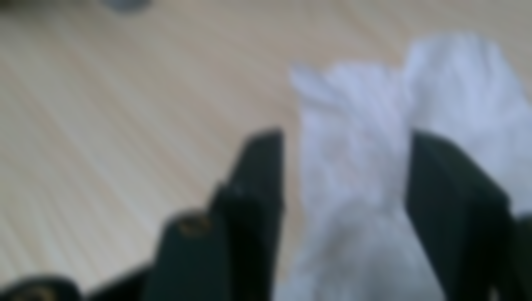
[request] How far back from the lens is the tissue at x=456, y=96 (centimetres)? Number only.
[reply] 15.5
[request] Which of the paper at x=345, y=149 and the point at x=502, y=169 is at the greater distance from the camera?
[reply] paper at x=345, y=149
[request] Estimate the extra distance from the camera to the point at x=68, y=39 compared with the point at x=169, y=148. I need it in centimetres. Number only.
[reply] 5.5
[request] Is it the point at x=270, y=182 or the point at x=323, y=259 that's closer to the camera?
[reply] point at x=270, y=182
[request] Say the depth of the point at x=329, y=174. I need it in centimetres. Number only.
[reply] 15.7
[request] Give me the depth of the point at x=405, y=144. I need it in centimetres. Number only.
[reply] 15.0
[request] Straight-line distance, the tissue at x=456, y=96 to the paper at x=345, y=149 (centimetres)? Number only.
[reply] 5.3
